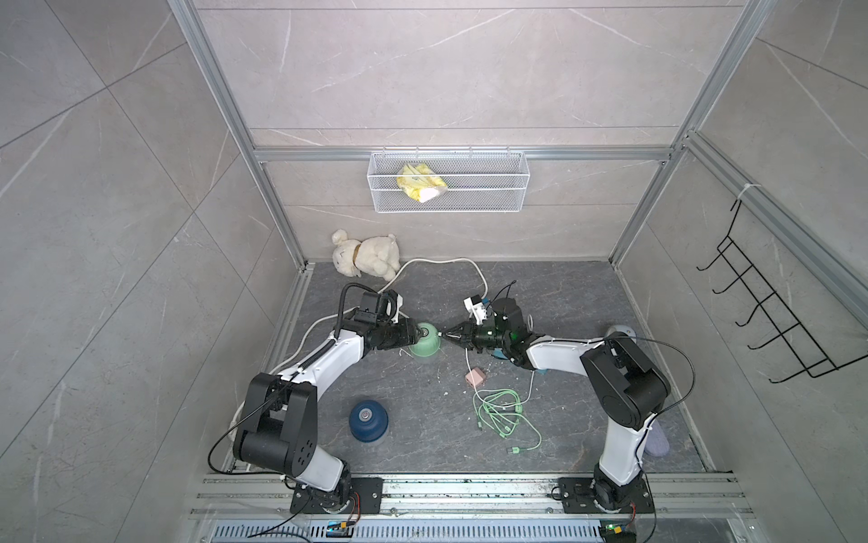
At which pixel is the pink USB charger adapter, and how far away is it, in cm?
(476, 377), 91.5 cm
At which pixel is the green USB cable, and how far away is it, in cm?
(500, 409), 88.0 cm
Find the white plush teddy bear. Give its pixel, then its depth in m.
(375, 255), 1.110 m
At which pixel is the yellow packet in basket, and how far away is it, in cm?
(418, 180), 87.0 cm
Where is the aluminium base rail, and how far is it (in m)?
(695, 494), 0.763 m
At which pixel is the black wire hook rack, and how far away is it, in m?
(758, 305), 0.699 m
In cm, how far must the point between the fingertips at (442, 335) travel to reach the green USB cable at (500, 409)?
25.0
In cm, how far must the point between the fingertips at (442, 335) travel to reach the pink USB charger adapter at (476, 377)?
15.4
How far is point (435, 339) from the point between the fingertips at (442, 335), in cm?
2.2
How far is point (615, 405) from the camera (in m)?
0.513
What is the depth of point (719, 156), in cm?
79.3
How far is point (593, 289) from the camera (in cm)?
115.1
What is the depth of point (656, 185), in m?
1.006
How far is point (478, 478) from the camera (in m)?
0.784
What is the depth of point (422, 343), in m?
0.893
